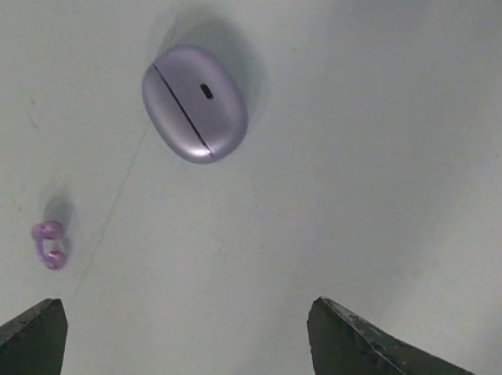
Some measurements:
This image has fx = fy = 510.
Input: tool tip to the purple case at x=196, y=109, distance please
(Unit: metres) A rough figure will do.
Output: 0.14m
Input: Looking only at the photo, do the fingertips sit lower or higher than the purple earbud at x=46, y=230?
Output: lower
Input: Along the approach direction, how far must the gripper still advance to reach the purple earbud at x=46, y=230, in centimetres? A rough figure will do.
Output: 12cm
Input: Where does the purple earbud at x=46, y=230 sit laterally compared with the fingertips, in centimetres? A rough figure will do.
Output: 8cm to the left
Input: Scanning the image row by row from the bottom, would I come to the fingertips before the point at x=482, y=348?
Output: no
